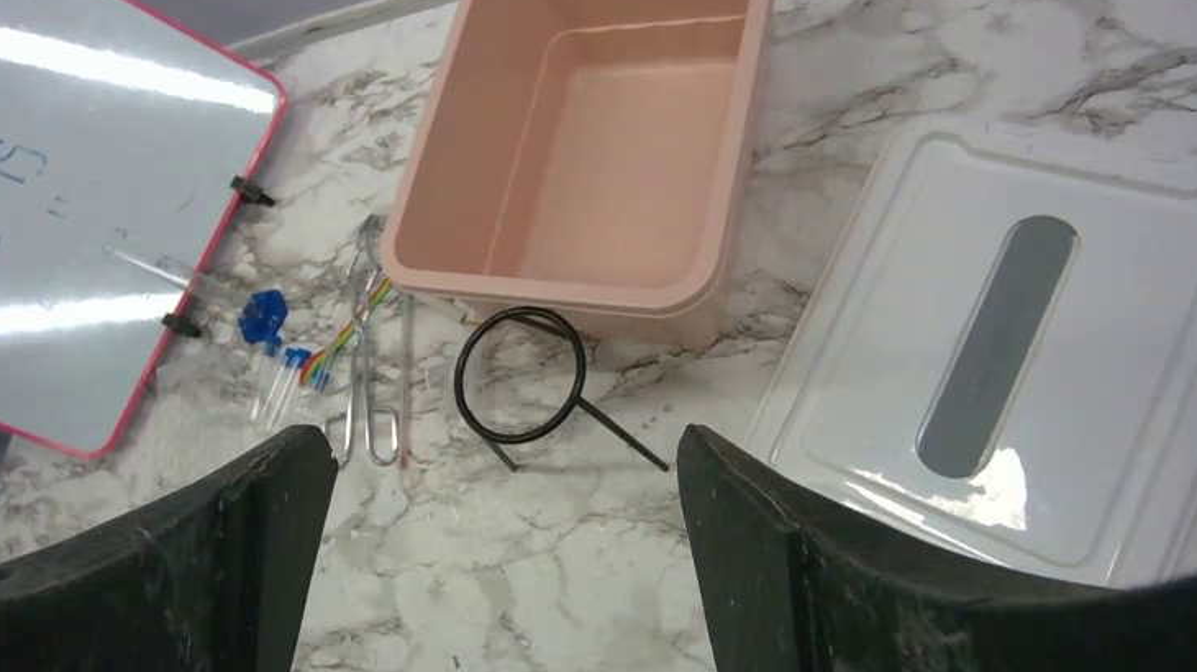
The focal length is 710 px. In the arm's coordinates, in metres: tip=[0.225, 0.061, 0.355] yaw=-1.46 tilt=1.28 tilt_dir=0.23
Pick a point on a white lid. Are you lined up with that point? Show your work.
White lid: at (987, 408)
Where the gripper would land if it went straight down: (738, 566)
Error right in the image ≈ 0.150 m
Error up in the image ≈ 0.078 m
Image right, in the arm's axes = (cos(yaw), sin(yaw)) = (cos(-1.46), sin(-1.46)) = (0.111, -0.994)
Image up, in the arm's axes = (-sin(yaw), cos(yaw)) = (0.994, 0.111)
Move = error right · image right + error up · image up = 0.150 · (0.111, -0.994) + 0.078 · (0.994, 0.111) = (0.094, -0.140) m
New position = tip + move = (0.225, 0.061) + (0.094, -0.140) = (0.319, -0.079) m
Distance to move = √(0.094² + (-0.140)²) = 0.169 m
Lined up (within 0.02 m)? 0.169 ≥ 0.02, so no
